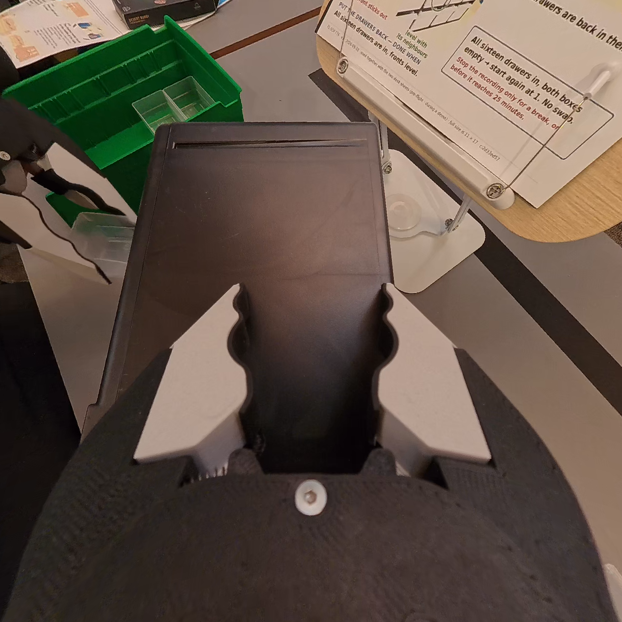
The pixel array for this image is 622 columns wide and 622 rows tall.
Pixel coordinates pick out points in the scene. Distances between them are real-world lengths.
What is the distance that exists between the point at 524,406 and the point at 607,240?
0.946 ft

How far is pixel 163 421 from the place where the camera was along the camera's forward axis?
6.7 cm

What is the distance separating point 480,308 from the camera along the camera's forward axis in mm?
367

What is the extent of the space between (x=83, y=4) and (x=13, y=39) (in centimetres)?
16.5

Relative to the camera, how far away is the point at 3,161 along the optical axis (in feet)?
0.686

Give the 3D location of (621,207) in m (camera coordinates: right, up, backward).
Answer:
(0.224, 0.074, -0.191)

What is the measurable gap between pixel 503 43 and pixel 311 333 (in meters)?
0.271

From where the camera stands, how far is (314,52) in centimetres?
53.4

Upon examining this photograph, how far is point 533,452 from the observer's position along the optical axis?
0.060 meters

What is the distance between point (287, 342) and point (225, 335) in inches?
2.04

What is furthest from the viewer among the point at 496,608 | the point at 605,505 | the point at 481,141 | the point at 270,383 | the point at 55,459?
the point at 55,459

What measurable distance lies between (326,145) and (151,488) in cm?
20.3

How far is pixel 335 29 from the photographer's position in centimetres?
27.2

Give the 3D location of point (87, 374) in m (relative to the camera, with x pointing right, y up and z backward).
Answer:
(-0.295, -0.083, -0.358)

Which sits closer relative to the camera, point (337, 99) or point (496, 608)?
point (496, 608)

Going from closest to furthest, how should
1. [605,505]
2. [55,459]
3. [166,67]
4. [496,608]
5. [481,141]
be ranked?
[496,608]
[481,141]
[605,505]
[55,459]
[166,67]

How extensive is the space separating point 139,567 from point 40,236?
293mm

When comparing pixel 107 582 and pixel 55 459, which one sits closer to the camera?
pixel 107 582

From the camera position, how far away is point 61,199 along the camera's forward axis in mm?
333

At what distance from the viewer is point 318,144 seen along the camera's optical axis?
185mm

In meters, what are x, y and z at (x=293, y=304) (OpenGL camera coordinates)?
(-0.010, 0.004, -0.150)

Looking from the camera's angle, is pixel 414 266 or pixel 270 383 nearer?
pixel 270 383

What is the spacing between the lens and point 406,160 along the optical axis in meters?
0.442
